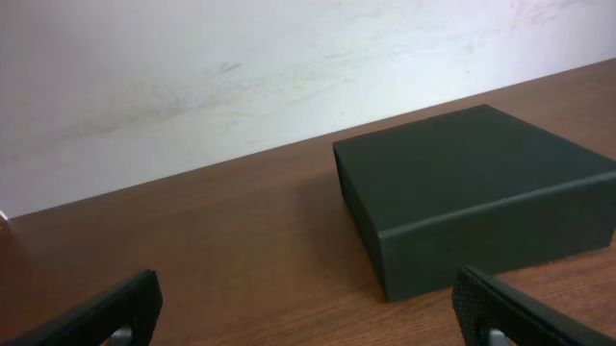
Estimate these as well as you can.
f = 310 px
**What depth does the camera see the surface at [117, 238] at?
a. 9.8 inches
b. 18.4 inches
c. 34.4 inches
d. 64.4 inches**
b.

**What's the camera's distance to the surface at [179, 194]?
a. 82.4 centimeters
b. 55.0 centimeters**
b.

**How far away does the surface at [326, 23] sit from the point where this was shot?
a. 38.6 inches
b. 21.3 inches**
b.

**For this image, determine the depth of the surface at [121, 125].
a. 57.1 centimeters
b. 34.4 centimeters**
a.

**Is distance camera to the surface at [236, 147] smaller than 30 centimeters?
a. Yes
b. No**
b.

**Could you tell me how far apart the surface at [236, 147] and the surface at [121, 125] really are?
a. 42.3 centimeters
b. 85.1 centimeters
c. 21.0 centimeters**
c.

